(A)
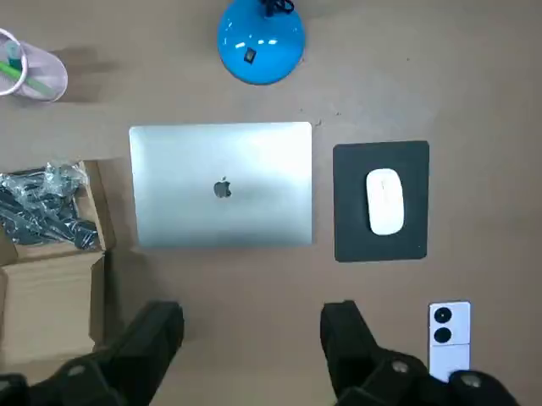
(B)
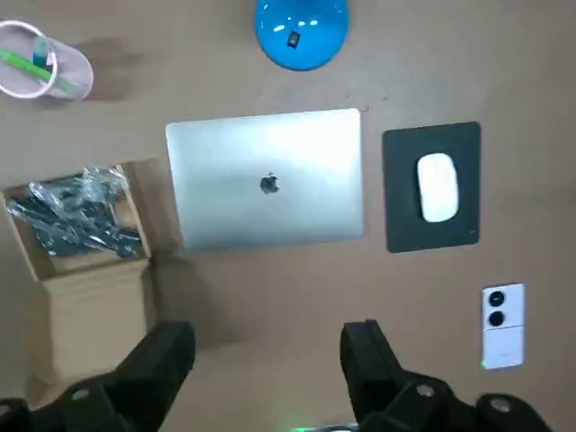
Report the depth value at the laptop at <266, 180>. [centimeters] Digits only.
56.8
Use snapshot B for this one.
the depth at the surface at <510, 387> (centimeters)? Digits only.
67.2
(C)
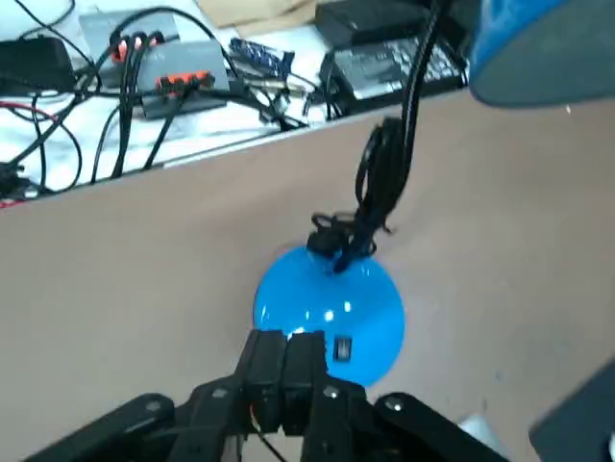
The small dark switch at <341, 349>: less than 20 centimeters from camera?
nope
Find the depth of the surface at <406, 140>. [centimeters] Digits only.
21.7
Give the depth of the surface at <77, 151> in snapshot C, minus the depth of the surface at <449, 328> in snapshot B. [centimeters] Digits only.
-29.0
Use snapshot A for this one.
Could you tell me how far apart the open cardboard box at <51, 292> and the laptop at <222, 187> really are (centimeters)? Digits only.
33.5
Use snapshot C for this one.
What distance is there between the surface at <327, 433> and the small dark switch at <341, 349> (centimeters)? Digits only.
21.8
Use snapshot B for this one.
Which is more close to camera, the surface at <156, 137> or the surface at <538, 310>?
surface at <156, 137>
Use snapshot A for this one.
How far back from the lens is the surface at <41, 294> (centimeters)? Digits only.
54.5
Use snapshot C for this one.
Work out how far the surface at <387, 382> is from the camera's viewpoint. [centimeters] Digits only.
32.8
